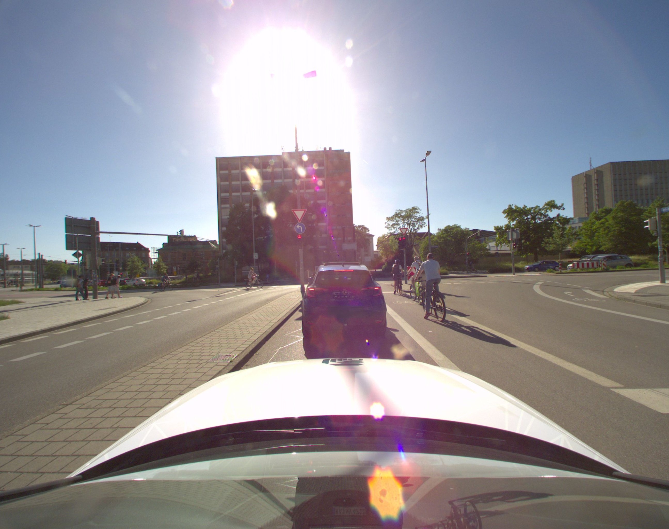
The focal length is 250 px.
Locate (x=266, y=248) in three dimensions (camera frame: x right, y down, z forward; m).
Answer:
(-14.32, -2.84, 49.28)

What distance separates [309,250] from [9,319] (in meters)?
43.6

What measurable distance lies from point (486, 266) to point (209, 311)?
4630cm

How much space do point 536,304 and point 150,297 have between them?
74.6ft

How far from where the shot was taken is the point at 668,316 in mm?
6454

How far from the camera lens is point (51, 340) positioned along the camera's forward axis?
6.20 m

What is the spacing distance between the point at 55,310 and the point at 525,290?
23.8 m

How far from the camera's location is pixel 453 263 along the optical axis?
177 ft

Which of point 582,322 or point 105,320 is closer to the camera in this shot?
point 582,322

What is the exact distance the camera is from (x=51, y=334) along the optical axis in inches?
279

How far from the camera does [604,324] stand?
19.3 ft

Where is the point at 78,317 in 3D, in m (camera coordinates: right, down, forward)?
(-9.72, 2.01, 9.34)

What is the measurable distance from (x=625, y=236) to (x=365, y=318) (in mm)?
65271

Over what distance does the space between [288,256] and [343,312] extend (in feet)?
155

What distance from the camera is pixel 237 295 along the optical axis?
1505 cm

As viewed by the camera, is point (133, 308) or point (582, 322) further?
point (133, 308)

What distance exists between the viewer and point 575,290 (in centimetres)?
1168

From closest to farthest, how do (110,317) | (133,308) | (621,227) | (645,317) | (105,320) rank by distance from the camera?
(645,317), (105,320), (110,317), (133,308), (621,227)

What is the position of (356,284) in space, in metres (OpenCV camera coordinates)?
(0.34, 0.42, 5.07)

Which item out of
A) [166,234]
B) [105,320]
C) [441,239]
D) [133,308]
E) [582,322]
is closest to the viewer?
[582,322]

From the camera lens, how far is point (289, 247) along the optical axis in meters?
52.6

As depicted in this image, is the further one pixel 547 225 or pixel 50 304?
pixel 547 225

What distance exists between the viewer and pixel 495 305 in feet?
28.6
